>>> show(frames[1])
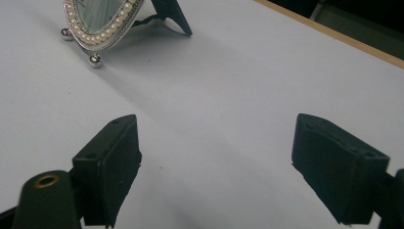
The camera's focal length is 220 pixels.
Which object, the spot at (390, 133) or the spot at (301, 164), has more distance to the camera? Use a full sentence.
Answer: As for the spot at (390, 133) and the spot at (301, 164), the farther away is the spot at (390, 133).
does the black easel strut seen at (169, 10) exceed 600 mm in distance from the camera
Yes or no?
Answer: No
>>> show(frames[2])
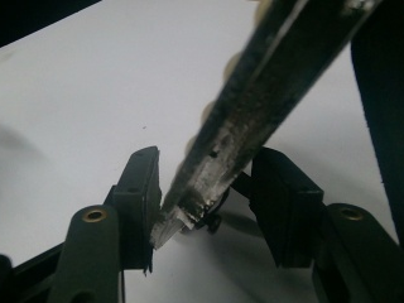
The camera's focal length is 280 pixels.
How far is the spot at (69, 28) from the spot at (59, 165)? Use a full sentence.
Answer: The segment joining the spot at (69, 28) and the spot at (59, 165) has a length of 278 mm.
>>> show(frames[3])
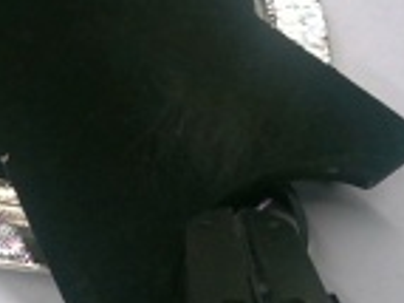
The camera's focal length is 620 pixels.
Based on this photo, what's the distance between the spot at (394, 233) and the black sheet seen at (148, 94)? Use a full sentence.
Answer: The estimated distance from the black sheet seen at (148, 94) to the spot at (394, 233) is 55 mm.
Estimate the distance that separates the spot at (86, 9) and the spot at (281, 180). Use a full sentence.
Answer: The segment joining the spot at (86, 9) and the spot at (281, 180) has a length of 60 mm.
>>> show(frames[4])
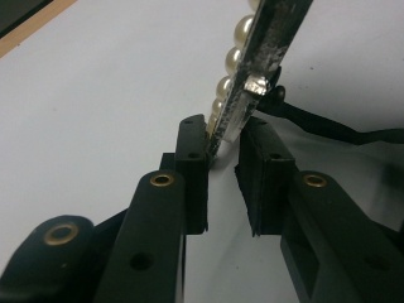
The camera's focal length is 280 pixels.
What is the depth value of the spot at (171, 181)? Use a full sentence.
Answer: Seen from the camera, the spot at (171, 181) lies at a depth of 76 mm.
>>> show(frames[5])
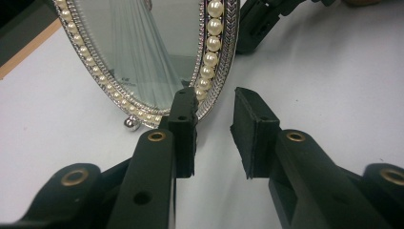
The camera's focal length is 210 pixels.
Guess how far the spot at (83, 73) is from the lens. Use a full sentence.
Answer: Measured from the camera, the spot at (83, 73) is 244 mm away.
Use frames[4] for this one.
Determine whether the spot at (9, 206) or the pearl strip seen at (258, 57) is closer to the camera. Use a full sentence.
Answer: The nearer to the camera, of the spot at (9, 206) and the pearl strip seen at (258, 57), is the pearl strip seen at (258, 57).
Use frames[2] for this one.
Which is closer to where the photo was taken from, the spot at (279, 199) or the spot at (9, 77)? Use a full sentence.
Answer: Between the spot at (279, 199) and the spot at (9, 77), the one closer to the camera is the spot at (279, 199).
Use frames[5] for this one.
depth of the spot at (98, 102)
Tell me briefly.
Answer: The spot at (98, 102) is at a depth of 208 mm.
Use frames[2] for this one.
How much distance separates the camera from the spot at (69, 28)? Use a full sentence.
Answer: The distance from the camera to the spot at (69, 28) is 382 mm.
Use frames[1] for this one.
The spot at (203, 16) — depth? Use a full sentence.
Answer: The camera is separated from the spot at (203, 16) by 332 mm.
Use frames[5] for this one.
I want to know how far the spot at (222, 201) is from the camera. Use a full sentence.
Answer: Measured from the camera, the spot at (222, 201) is 128 mm away.
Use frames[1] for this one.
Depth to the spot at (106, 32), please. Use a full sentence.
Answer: From where the picture was taken, the spot at (106, 32) is about 189 mm away.
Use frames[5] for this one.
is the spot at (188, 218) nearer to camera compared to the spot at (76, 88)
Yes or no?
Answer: Yes
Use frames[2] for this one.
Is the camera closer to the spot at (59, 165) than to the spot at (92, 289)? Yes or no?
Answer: No
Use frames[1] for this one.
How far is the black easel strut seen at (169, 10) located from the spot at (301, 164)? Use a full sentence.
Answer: The 3D distance between the black easel strut seen at (169, 10) and the spot at (301, 164) comes to 232 mm.
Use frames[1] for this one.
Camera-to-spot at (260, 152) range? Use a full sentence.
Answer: The distance between the lens and the spot at (260, 152) is 186 mm.
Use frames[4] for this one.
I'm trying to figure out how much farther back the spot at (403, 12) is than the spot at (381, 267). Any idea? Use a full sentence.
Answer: Compared with the spot at (381, 267), the spot at (403, 12) is farther from the lens by 140 mm.
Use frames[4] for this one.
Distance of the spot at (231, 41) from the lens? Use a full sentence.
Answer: The camera sees the spot at (231, 41) at a depth of 214 mm.
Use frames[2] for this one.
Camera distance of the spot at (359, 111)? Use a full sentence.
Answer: The photo places the spot at (359, 111) at a depth of 205 mm.
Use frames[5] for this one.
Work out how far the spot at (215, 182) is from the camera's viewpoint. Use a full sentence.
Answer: The spot at (215, 182) has a depth from the camera of 135 mm.
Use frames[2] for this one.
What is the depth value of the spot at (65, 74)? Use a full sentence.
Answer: From the lens, the spot at (65, 74) is about 291 mm away.
